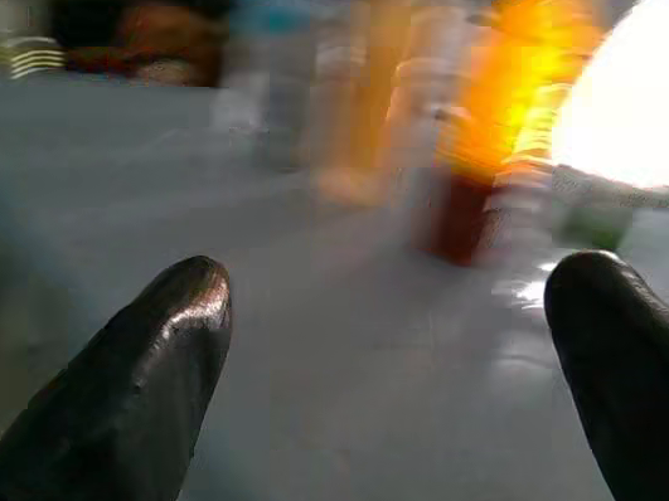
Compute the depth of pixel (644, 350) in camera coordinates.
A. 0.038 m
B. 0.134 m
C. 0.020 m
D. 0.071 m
D
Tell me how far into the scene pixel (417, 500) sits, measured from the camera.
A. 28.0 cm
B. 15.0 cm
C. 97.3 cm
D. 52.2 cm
B
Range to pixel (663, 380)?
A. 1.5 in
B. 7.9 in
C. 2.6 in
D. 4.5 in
C
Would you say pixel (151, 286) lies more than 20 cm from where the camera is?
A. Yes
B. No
B
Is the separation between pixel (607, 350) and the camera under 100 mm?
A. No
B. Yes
B
